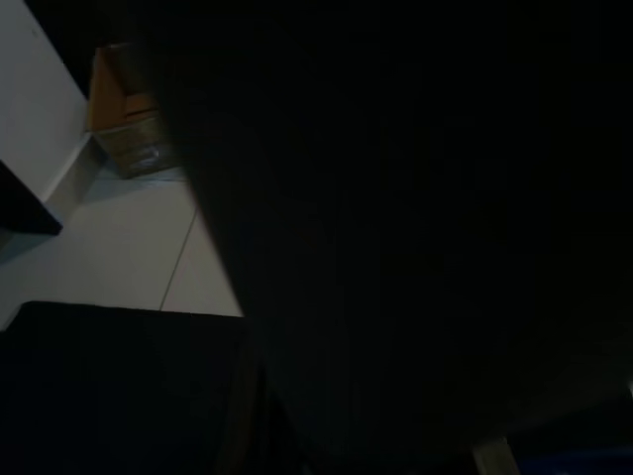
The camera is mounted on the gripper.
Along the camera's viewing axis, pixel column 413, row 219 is 2.2in out.
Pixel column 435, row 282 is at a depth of 2.3in.
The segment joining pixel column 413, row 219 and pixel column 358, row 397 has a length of 1.3in.
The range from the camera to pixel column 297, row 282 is 2.4in.
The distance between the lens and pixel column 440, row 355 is 2.5in.
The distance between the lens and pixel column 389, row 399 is 2.6in.
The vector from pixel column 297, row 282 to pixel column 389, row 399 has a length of 1.0in.
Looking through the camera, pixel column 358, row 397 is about 2.7in away.
